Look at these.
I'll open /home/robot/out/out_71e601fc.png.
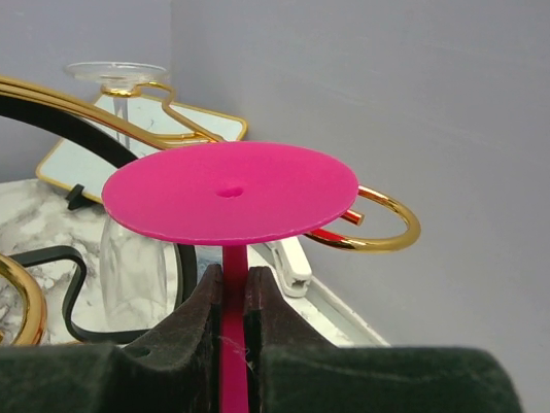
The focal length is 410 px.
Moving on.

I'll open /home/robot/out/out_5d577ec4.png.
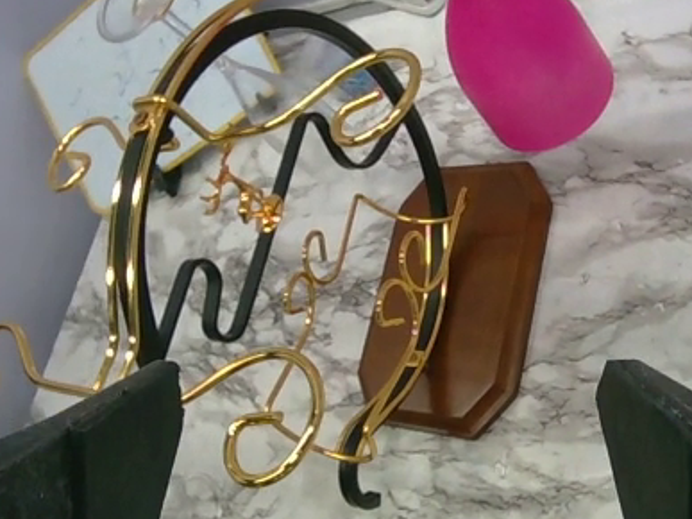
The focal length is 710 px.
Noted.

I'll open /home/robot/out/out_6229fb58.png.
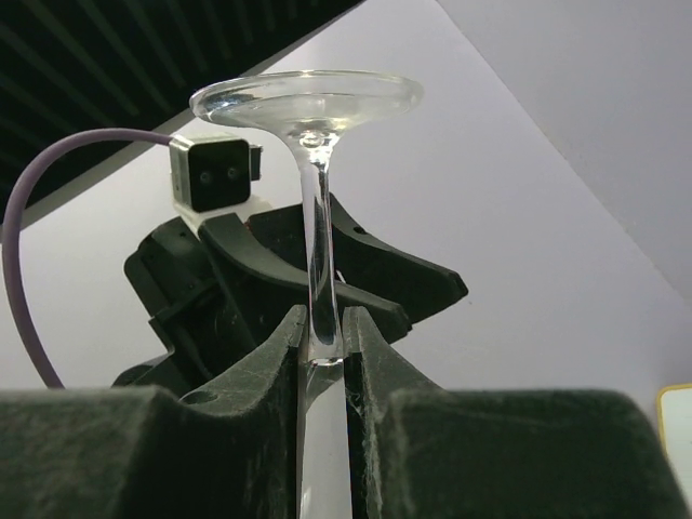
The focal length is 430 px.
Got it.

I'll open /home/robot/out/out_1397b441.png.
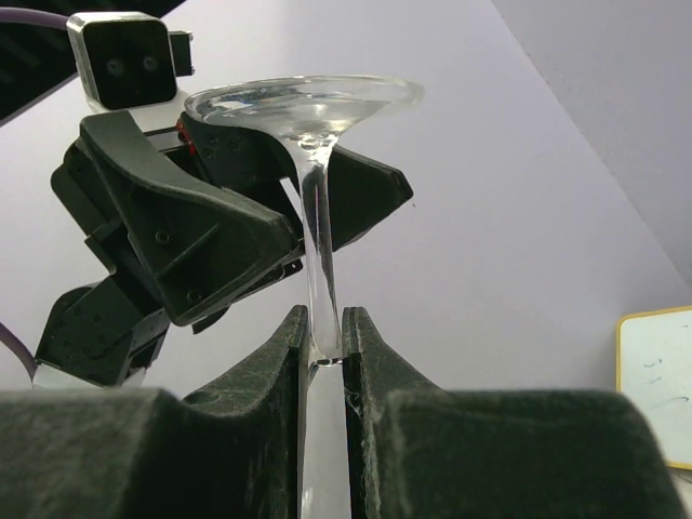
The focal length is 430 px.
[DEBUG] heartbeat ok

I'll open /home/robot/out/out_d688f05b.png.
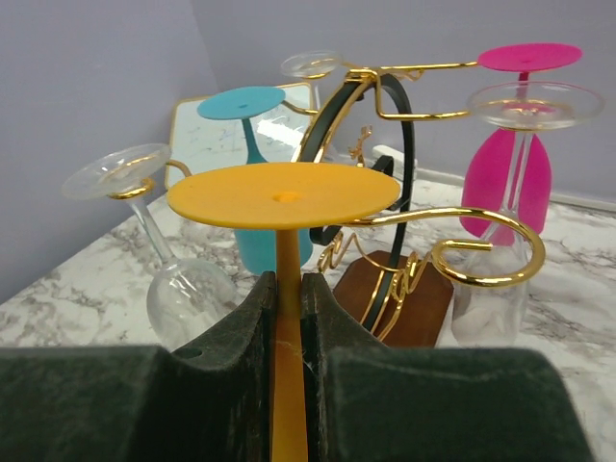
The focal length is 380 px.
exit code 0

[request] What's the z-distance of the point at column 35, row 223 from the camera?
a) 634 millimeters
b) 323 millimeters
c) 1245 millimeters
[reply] a
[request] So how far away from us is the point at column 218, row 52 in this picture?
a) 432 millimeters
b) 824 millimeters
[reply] b
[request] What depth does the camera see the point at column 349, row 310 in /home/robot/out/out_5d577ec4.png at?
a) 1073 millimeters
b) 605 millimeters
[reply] b
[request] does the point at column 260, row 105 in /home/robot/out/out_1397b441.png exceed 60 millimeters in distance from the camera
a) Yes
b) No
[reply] a
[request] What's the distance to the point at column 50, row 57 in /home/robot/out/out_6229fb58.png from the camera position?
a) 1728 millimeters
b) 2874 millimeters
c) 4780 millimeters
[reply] a
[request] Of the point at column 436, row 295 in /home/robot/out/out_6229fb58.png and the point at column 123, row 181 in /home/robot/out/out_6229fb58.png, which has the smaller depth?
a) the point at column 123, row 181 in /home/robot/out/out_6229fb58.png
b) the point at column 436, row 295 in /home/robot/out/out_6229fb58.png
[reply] b
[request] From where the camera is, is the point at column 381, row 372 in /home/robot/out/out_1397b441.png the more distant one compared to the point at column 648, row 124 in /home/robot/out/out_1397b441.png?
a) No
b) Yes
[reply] a
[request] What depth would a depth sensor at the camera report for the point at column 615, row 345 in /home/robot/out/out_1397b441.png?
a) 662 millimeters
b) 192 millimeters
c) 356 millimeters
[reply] a
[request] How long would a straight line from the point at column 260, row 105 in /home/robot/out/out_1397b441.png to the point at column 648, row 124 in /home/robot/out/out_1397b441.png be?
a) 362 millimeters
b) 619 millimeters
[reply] b
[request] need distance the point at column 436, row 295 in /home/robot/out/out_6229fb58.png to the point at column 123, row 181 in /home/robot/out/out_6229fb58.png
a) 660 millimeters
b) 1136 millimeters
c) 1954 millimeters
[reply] a
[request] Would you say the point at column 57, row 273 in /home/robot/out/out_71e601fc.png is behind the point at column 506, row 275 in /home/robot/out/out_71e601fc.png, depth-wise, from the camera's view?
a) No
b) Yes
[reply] b
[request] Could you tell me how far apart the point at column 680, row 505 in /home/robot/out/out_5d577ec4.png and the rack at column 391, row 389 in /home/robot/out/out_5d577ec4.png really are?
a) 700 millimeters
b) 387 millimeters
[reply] b
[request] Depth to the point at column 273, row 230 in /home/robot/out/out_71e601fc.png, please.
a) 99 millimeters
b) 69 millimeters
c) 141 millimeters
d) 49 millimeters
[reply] a
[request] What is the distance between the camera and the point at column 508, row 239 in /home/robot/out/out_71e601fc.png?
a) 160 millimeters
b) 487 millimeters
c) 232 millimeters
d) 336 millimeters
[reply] d
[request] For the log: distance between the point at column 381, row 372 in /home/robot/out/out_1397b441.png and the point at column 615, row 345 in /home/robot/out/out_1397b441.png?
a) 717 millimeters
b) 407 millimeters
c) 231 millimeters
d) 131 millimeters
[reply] a
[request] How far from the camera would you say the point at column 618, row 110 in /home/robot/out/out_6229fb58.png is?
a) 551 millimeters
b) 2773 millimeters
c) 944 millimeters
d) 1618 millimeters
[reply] a
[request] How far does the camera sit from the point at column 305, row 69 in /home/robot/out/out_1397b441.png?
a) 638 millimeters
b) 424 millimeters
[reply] a
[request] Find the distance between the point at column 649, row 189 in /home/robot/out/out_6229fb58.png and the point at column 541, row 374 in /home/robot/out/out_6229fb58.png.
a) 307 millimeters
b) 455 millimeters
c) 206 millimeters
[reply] a
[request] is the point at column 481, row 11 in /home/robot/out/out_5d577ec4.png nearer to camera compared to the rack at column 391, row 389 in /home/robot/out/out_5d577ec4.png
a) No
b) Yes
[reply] b
